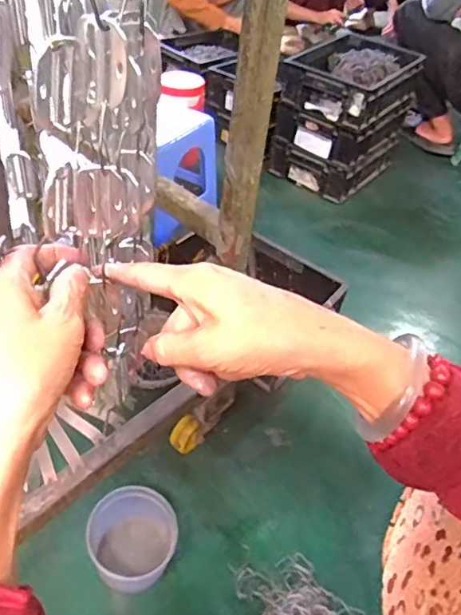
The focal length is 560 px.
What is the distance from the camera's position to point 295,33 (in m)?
2.275

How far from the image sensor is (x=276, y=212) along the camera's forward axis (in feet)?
4.810

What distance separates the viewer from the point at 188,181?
4.271 ft

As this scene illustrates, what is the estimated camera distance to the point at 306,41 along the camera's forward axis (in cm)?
232.1

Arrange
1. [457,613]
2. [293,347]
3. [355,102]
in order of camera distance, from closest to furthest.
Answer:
[293,347] → [457,613] → [355,102]

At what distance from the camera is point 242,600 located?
2.515 feet

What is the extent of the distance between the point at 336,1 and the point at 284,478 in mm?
2078

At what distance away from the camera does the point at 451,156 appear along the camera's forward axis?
1.725 meters

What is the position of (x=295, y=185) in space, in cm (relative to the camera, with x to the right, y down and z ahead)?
(18.0, -34.1, 152.4)

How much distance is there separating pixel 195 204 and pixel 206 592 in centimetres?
49.7

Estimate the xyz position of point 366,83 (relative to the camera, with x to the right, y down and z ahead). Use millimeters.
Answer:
(356, -586, 1409)

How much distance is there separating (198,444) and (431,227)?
2.875ft

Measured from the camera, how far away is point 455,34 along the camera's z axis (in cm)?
146.4

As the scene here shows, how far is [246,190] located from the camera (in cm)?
59.7

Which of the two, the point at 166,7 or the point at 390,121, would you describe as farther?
the point at 166,7

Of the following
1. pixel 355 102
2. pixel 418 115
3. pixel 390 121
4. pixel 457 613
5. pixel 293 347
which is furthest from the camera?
pixel 418 115

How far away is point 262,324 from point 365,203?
1.215 metres

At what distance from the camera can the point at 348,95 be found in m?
1.272

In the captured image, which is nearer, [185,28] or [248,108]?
[248,108]

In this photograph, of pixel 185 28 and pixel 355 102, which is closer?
pixel 355 102

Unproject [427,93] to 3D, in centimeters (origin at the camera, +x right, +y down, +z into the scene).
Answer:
(60.9, -66.3, 168.5)

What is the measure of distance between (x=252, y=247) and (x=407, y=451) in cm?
85.1

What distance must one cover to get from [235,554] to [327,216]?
0.854 metres
